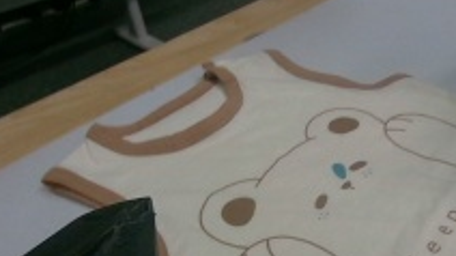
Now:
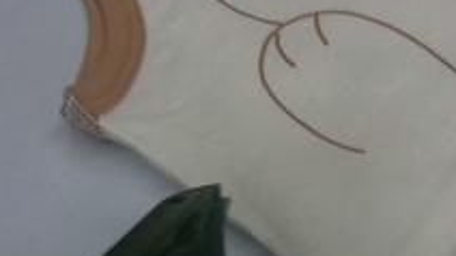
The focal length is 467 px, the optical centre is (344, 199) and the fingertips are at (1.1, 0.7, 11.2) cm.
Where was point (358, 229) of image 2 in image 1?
out of view
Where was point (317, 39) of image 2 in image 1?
[268, 255]
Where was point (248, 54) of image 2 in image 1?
out of view
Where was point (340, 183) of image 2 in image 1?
out of view
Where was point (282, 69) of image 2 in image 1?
out of view
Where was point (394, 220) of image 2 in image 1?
out of view
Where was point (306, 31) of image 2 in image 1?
[262, 250]
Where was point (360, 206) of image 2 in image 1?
out of view
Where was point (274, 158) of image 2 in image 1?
out of view
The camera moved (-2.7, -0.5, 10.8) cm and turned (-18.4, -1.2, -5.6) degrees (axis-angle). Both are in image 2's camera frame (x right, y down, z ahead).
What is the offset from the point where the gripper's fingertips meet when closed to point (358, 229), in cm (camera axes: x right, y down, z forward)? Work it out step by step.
In image 1: out of view, so can't triangulate
Depth by eye ≈ 11.9 cm
Right of the camera = (x − centre x) × depth ÷ focal length = (358 − 344) × 11.9 ÷ 467 = 0.4 cm
Down from the camera = (y − centre y) × depth ÷ focal length = (229 − 199) × 11.9 ÷ 467 = 0.8 cm
From the fingertips = (right, down, depth) − fingertips = (0.4, 0.8, 11.9) − (1.1, 0.7, 11.2) = (-0.7, 0.1, 0.7) cm
Between the fingers? maybe
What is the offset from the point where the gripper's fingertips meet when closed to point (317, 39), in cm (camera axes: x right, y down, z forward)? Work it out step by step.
In image 1: (268, 255)
Lens distortion: small
Corrected for the turn = (268, 255) rotated by (18.4, 1.2, 5.6) degrees = (279, 96)
Shift in y = 96 − 39 = 57 px
Pixels from centre = 96 − 199 = -103 px
Depth = (focal length × move down − pixels from centre × move ahead) ÷ shift = (467 × (-0.5) − (-103) × 10.8) ÷ 57 = (-233.5 − (-1112.4)) ÷ 57 = 878.9 ÷ 57 = 15.4 cm
Right of the camera = (x − centre x) × depth ÷ focal length = (317 − 344) × 15.4 ÷ 467 = -0.9 cm
Down from the camera = (y − centre y) × depth ÷ focal length = (39 − 199) × 15.4 ÷ 467 = -5.3 cm
From the fingertips = (right, down, depth) − fingertips = (-0.9, -5.3, 15.4) − (1.1, 0.7, 11.2) = (-2.0, -6.0, 4.2) cm
Between the fingers? no
